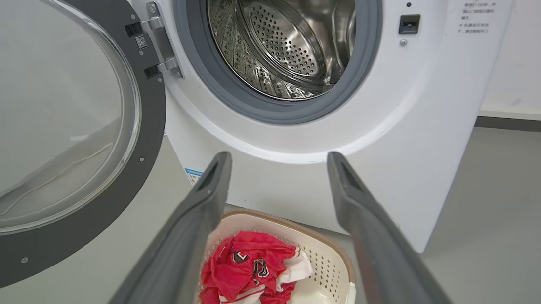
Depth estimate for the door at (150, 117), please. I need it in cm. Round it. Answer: 47
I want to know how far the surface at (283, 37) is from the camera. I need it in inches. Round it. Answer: 29
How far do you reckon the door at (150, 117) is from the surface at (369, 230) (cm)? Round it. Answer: 48
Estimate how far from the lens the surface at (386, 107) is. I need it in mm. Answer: 364
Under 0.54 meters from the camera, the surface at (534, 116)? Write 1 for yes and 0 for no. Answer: 0
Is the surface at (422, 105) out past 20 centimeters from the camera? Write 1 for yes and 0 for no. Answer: 1
